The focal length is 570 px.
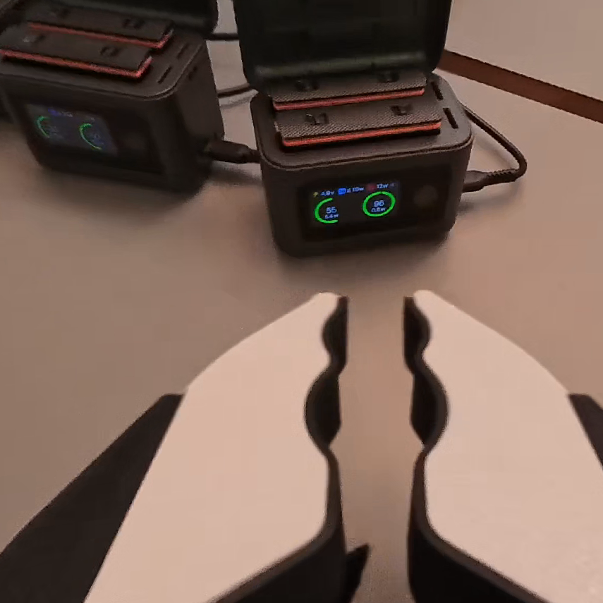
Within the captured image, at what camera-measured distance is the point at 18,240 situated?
0.25 meters

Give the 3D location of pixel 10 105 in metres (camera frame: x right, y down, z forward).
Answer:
(-0.110, -0.075, 0.245)

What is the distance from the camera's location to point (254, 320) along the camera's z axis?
0.22 metres

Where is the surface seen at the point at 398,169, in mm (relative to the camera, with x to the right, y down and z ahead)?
(36, -46, 199)

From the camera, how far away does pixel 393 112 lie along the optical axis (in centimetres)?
19.8

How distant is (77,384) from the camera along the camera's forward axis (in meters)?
0.21

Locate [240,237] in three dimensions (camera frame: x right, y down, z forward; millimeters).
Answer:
(-23, -26, 244)

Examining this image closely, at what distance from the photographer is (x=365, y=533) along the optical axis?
0.544ft

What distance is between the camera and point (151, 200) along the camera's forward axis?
0.26 meters

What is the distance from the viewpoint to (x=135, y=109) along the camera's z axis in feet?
0.74

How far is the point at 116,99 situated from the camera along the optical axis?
0.22 m

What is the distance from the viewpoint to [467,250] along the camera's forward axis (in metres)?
0.23
